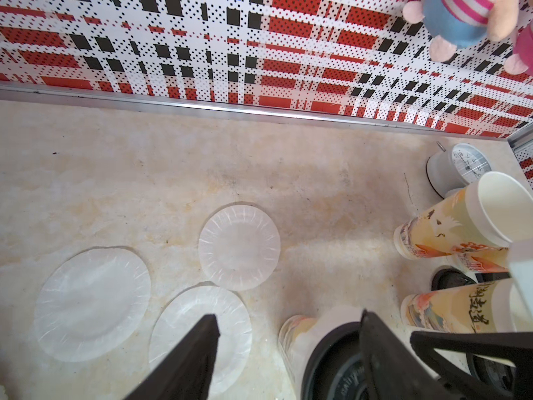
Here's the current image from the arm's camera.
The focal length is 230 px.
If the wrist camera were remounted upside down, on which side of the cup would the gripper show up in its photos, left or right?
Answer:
right
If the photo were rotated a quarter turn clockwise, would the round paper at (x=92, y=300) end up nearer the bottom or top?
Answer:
top
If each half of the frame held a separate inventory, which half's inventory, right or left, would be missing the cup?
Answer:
left
